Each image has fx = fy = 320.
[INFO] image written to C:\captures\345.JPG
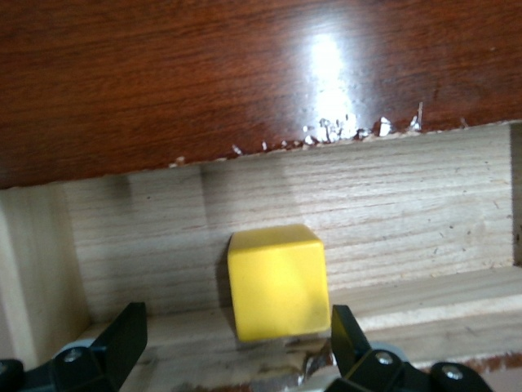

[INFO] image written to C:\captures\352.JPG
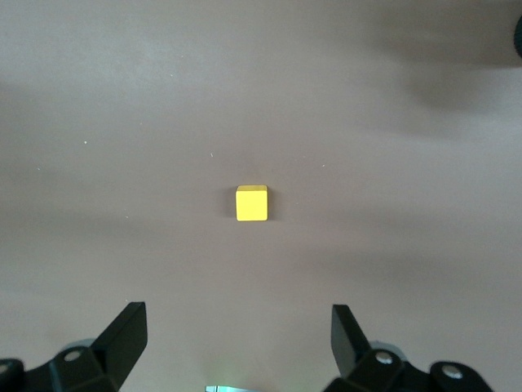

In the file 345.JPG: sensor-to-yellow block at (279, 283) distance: 15.9 cm
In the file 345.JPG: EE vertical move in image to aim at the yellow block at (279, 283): Up
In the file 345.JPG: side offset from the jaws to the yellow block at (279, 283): 1.9 cm to the right
